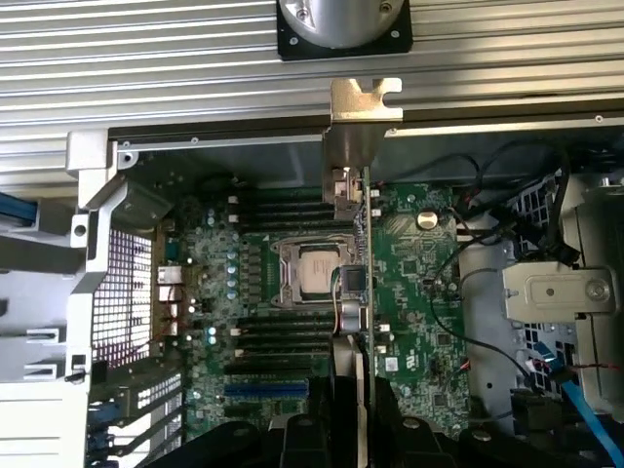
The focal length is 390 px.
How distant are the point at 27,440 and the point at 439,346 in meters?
0.450

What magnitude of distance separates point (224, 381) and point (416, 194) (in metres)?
0.279

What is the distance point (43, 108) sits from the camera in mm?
469

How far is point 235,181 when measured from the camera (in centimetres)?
39.0

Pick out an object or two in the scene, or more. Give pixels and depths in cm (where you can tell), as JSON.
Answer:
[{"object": "gpu", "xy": [363, 283]}, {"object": "processor socket", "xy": [314, 268], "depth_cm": 39.4}]

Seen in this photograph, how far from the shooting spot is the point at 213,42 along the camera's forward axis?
47.2 cm

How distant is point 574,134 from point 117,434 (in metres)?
0.400

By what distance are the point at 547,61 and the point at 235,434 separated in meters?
0.517

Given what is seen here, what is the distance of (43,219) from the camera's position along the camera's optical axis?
1.341 ft

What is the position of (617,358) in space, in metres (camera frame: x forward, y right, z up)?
(0.296, 0.239, -0.093)

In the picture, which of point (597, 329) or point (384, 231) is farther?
point (384, 231)

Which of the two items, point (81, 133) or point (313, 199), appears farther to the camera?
point (313, 199)

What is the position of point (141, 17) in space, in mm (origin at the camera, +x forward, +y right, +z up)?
(484, -216, 282)

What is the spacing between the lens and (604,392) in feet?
0.962

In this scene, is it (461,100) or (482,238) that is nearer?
(482,238)

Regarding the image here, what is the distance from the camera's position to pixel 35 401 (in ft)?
1.369

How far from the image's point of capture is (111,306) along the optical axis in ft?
0.944

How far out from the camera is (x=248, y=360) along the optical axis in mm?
391
